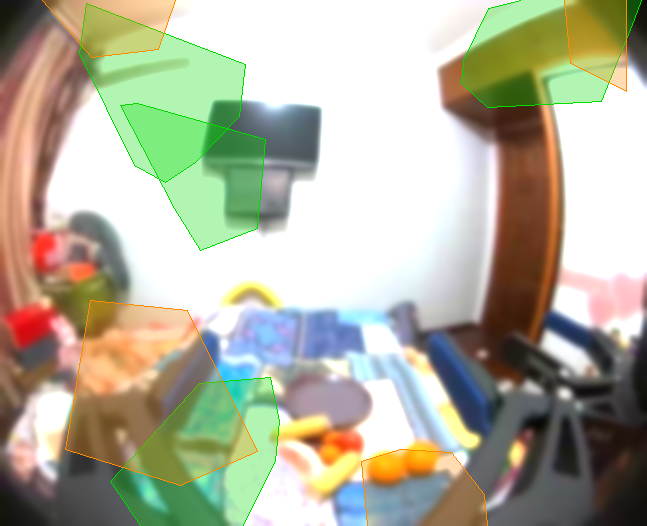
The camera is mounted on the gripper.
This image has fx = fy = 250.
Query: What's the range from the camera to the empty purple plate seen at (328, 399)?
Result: ~1.6 ft.
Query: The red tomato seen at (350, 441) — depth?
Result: ~1.1 ft.
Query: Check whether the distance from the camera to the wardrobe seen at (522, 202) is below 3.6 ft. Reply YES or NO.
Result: NO.
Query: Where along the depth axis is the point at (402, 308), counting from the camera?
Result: ~5.5 ft.
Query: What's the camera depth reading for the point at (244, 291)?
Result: ~4.9 ft.
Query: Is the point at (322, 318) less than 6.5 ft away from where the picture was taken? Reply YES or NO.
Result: YES.
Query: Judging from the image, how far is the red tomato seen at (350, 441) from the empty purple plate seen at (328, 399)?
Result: ~0.5 ft.
